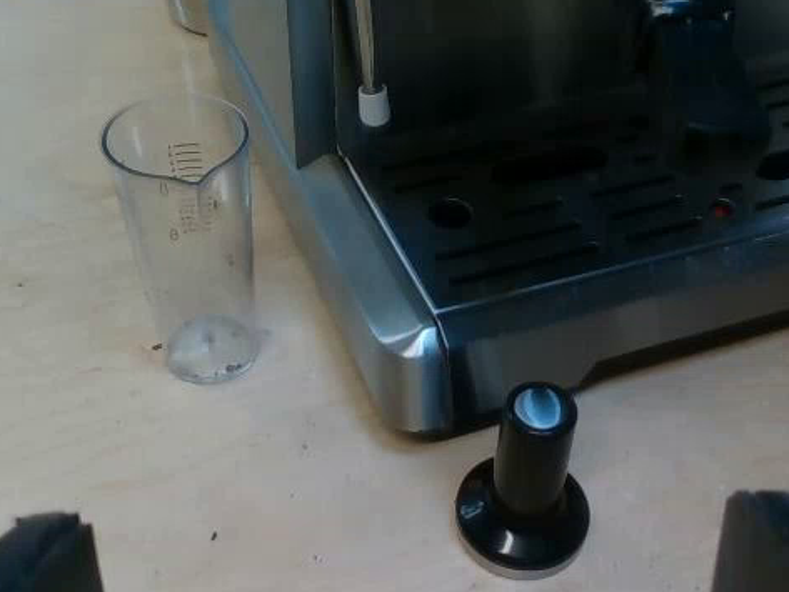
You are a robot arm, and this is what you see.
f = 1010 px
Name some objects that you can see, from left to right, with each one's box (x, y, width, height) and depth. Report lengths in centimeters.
1. clear measuring cup: [102, 92, 157, 292], 39.1 cm
2. black coffee tamper: [455, 384, 135, 196], 36.0 cm

